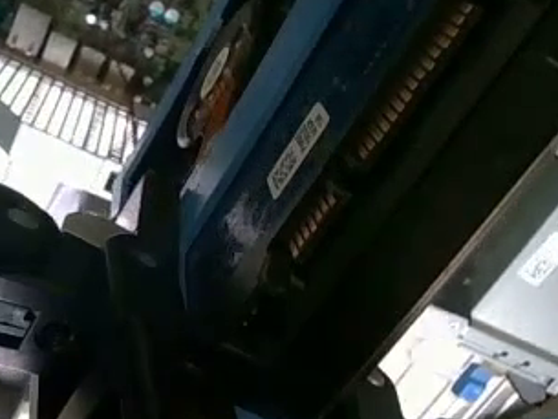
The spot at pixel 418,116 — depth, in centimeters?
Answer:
9.4 centimeters
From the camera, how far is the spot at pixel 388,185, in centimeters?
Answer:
9.5 centimeters
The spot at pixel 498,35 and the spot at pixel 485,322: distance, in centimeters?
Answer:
28.4 centimeters
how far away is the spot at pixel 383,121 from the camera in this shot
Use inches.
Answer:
3.8 inches
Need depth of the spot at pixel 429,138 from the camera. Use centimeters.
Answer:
9.3 centimeters
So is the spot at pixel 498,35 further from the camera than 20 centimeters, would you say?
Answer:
no
